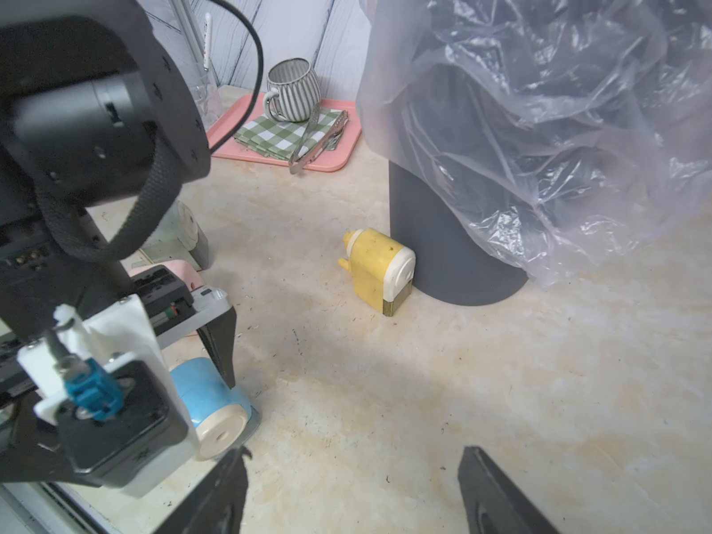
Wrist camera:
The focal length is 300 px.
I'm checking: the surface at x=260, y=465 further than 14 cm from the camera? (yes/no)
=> yes
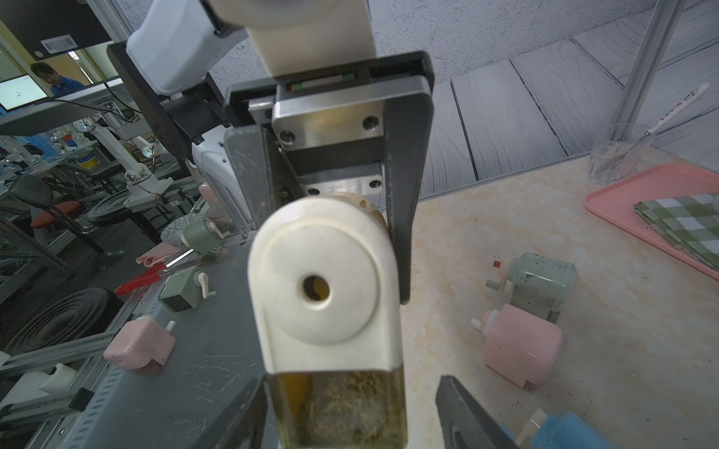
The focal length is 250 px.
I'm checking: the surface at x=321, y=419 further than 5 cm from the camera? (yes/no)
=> yes
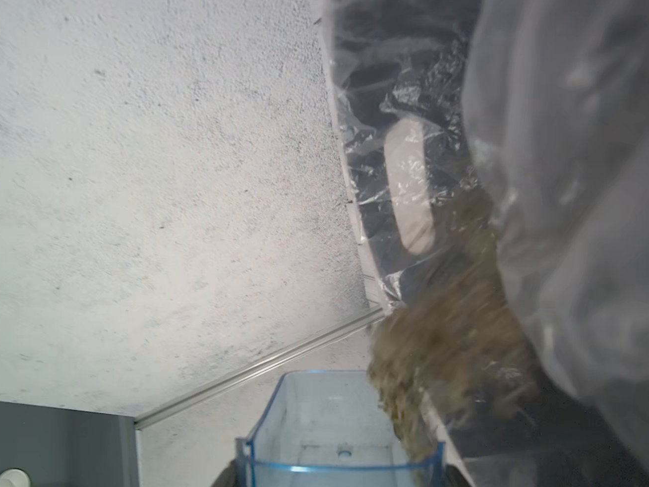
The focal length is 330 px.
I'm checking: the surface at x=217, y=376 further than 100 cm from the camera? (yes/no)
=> no
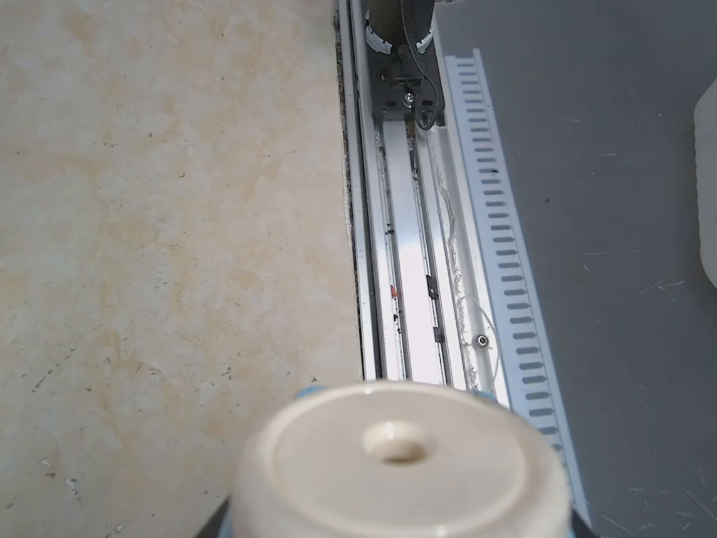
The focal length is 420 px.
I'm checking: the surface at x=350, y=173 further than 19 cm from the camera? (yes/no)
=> yes
